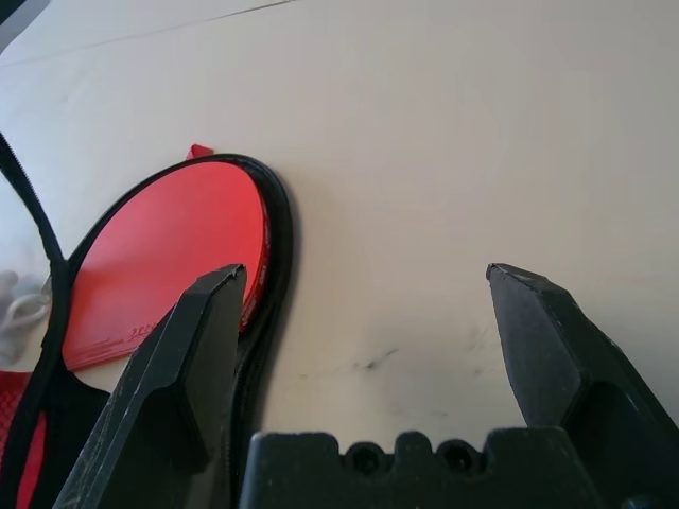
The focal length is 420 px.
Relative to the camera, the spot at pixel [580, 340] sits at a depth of 8.2 cm.
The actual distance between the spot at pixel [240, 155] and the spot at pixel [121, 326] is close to 13.2 cm.
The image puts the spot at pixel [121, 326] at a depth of 23.6 cm.
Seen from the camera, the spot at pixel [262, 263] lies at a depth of 22.1 cm.
